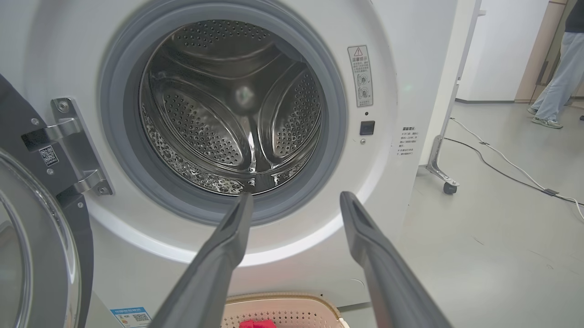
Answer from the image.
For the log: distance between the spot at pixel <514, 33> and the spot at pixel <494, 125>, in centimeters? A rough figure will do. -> Straight line: 126 centimetres.
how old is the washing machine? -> i can't tell how old it is from a photo.
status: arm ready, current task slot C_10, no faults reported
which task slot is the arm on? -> the arm is on task slot C_10.
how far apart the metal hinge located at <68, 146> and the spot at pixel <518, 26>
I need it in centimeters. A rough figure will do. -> ~341 centimetres
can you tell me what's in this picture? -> a gripper is in front of a white front-loading washing machine with its door open and an empty-looking metal drum, with a light-colored basket holding something red below and a person's legs in the background.
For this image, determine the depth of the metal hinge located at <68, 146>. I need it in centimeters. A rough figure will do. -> 24 centimetres, roughly.
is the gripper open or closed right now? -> it's open
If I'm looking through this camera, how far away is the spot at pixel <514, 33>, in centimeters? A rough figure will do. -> Maybe 209 centimetres.
